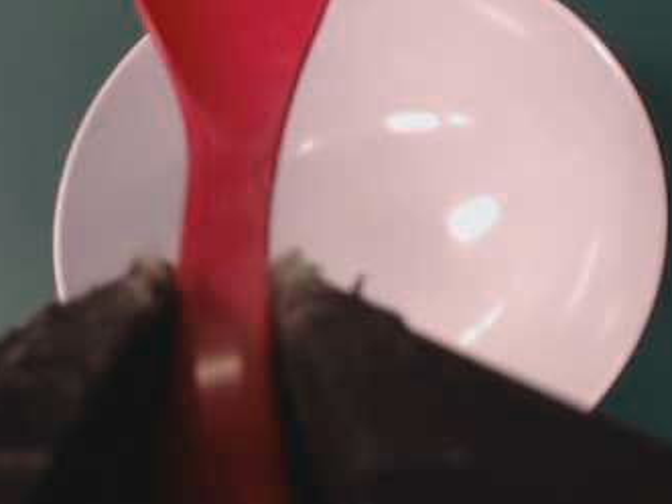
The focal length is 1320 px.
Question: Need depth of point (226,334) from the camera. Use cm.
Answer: It's roughly 16.0 cm from the lens.

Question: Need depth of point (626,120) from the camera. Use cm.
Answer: It's roughly 32.9 cm from the lens.

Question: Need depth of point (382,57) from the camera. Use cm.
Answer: It's roughly 37.9 cm from the lens.

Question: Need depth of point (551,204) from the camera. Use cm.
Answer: It's roughly 36.1 cm from the lens.

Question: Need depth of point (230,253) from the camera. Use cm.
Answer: It's roughly 16.5 cm from the lens.

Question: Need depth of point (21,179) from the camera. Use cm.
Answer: It's roughly 42.4 cm from the lens.

